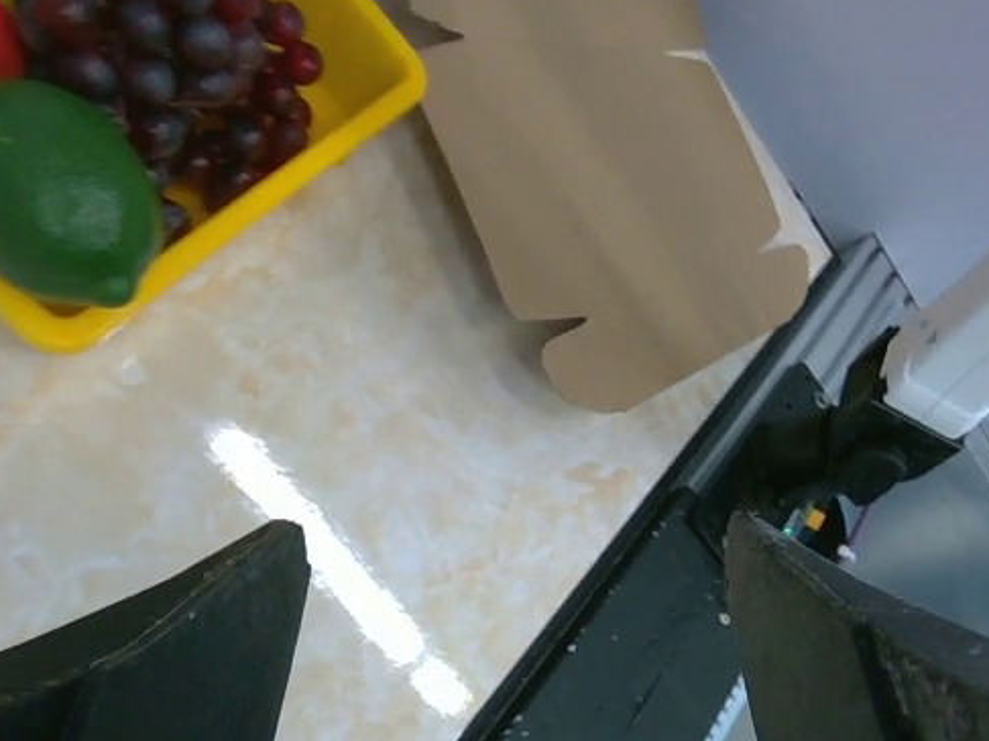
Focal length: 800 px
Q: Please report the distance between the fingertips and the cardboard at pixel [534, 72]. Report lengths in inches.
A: Around 16.3 in to the cardboard at pixel [534, 72].
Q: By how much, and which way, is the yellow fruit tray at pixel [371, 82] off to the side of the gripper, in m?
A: That's 0.078 m to the left.
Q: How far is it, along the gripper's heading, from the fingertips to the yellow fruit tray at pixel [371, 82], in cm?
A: 33.9 cm in the pointing direction.
